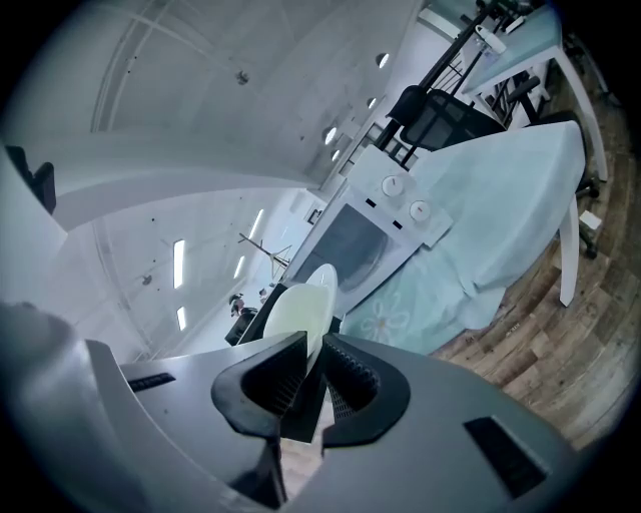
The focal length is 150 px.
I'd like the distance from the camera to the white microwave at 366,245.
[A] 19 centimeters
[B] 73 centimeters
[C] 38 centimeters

C

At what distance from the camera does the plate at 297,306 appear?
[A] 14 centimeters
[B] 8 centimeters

A

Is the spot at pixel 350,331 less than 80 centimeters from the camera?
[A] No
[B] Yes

B

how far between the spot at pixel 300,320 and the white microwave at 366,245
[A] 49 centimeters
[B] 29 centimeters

B

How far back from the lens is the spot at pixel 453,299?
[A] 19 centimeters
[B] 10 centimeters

A

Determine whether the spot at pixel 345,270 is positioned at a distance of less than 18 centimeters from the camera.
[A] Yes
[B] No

B

